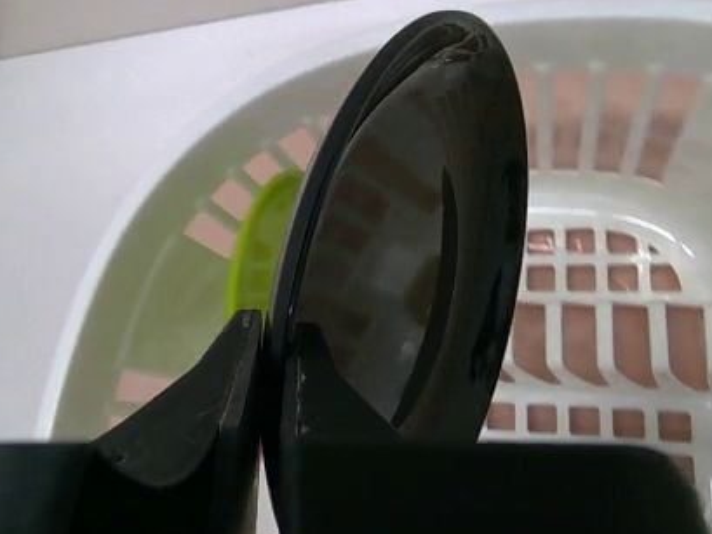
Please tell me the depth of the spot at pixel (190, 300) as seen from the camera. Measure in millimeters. 356 mm
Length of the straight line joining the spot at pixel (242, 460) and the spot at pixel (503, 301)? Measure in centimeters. 15.6 cm
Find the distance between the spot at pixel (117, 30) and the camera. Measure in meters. 0.540 m
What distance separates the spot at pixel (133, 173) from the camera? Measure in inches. 20.0 in
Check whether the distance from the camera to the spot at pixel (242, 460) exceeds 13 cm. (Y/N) N
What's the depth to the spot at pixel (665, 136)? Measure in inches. 13.0 in
